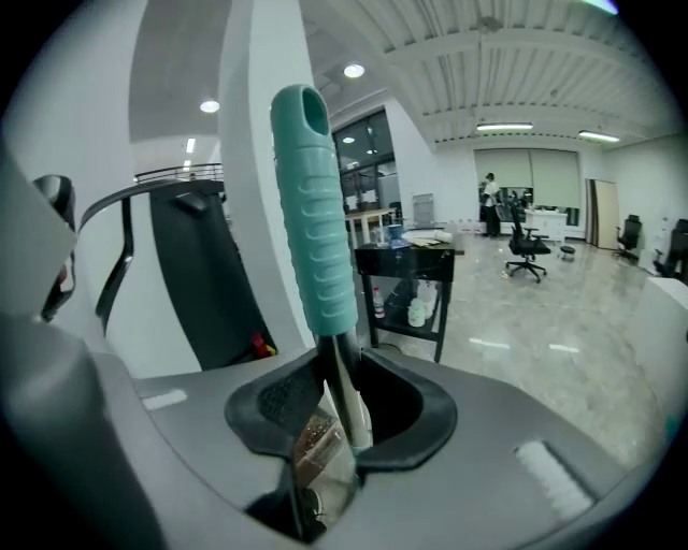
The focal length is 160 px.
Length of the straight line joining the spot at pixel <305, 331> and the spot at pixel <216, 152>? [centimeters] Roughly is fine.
Approx. 811 centimeters

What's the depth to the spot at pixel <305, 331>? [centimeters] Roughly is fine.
Approx. 38 centimeters

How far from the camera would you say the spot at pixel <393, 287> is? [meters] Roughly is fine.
Approx. 1.39 meters

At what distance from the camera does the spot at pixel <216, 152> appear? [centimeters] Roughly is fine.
Approx. 461 centimeters

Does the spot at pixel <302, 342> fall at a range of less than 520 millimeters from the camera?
Yep

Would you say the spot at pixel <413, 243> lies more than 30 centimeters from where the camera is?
Yep

